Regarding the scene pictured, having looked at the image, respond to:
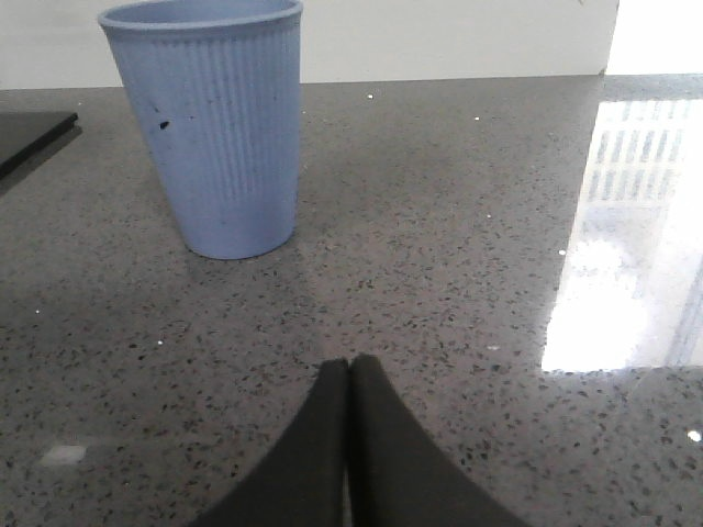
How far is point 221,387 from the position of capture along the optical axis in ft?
0.627

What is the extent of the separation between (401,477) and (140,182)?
31.7 centimetres

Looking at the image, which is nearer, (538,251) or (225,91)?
(225,91)

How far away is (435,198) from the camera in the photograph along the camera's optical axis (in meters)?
0.314

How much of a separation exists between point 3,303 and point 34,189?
0.127m

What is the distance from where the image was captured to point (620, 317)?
21.7cm

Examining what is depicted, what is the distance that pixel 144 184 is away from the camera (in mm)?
340

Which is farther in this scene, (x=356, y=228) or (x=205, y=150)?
(x=356, y=228)

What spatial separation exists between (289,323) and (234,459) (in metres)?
0.065

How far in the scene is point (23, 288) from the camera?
0.806ft

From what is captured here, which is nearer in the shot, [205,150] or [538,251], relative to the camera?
[205,150]

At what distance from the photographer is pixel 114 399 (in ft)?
0.616

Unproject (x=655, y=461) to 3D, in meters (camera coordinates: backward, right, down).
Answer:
(-0.160, 0.088, 0.062)

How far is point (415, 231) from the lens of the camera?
0.281 metres

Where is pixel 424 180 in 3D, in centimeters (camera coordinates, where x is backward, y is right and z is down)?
(-33.5, 4.3, -4.5)

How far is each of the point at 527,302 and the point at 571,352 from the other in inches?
1.27

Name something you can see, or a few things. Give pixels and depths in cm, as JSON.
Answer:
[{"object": "ribbed light blue cup", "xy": [215, 133], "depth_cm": 21.8}, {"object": "speckled grey counter", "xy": [460, 253], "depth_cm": 26.2}]

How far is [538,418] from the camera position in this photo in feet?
0.574
